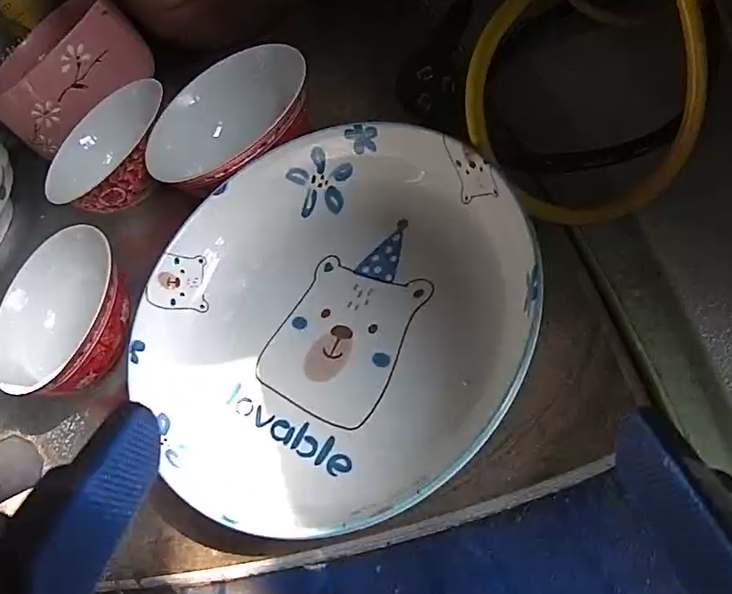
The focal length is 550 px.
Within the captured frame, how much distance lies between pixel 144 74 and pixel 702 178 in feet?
1.342

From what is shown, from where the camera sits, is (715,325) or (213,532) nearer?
(715,325)

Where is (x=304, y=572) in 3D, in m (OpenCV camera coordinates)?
(-0.025, 0.108, 0.193)

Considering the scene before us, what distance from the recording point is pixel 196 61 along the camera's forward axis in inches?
16.75

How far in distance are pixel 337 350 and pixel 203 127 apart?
174mm

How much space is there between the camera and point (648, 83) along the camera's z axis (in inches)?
8.57

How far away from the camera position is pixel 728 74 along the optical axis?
0.197 m

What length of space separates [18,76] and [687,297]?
1.720ft

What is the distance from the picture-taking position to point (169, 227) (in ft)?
1.055

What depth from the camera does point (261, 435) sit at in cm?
21.2

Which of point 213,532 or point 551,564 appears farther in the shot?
point 213,532

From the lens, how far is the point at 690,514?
7.6 centimetres

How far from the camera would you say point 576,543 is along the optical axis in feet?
0.533

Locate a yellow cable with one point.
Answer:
[695, 52]

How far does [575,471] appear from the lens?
171mm

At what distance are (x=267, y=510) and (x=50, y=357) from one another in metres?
0.186

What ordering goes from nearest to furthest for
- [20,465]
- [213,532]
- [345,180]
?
[20,465] → [213,532] → [345,180]

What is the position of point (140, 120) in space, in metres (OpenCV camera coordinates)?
(-0.161, -0.123, 0.347)
